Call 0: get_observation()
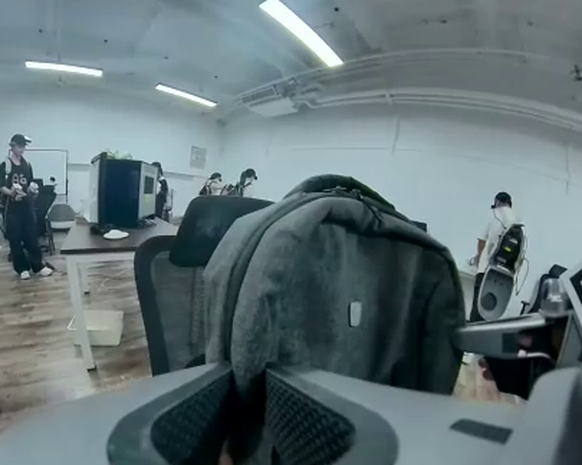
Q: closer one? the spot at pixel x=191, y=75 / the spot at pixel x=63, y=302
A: the spot at pixel x=63, y=302
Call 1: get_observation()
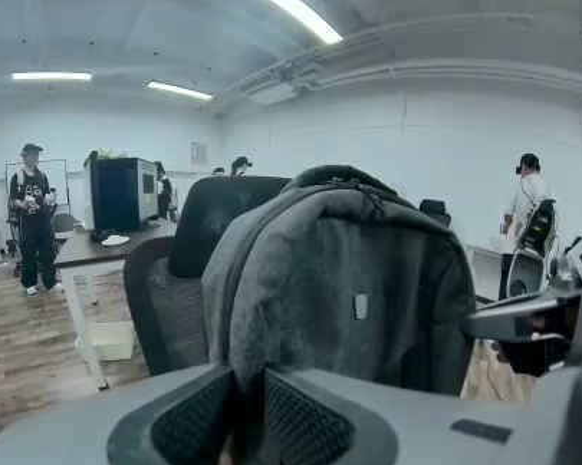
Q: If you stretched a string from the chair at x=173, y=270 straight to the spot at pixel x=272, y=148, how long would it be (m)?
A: ~4.76 meters
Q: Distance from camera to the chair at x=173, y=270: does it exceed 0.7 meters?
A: nope
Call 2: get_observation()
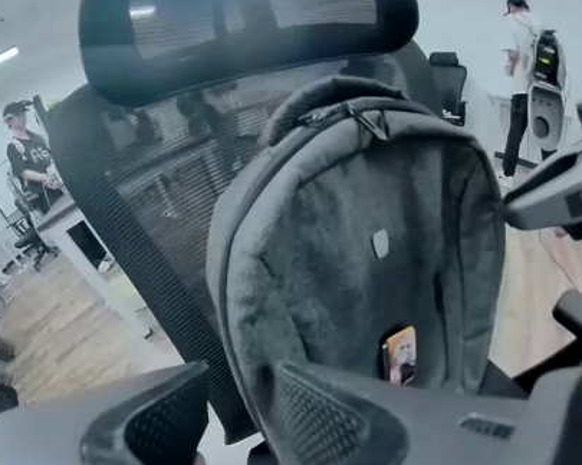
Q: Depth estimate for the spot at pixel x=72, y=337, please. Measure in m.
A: ~0.91 meters
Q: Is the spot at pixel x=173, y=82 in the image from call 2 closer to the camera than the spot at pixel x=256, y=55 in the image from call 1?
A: yep
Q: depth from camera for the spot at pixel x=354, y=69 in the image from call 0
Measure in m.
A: ~3.01 meters
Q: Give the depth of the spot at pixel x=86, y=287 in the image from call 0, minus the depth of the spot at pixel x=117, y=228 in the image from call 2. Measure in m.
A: 1.40 meters
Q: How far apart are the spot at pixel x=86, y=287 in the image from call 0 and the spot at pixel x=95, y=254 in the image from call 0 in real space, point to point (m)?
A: ~1.47 meters
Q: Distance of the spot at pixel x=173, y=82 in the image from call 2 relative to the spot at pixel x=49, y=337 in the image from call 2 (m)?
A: ~2.09 meters
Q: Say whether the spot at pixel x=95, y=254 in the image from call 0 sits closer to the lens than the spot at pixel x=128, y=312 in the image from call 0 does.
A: yep
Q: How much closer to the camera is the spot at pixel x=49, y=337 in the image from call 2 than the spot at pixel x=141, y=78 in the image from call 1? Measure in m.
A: 2.41 meters
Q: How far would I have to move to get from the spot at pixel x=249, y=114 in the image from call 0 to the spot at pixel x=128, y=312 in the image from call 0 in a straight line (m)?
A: ~5.37 meters
